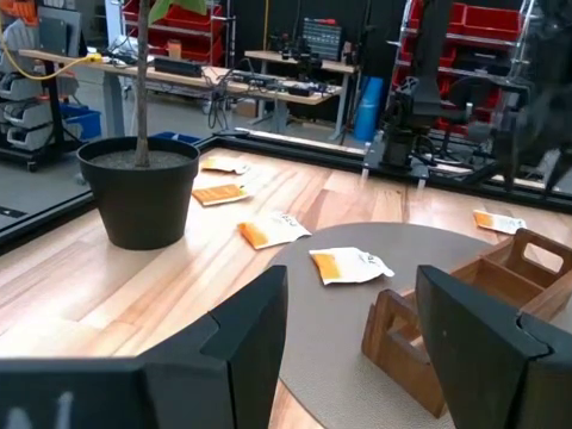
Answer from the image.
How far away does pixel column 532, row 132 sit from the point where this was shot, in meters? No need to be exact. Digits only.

0.41

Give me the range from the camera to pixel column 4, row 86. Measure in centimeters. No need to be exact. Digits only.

252

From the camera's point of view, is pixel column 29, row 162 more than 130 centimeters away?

yes

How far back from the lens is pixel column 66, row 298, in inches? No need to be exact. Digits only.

14

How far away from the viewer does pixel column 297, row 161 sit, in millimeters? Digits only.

770

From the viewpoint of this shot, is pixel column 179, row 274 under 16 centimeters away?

no

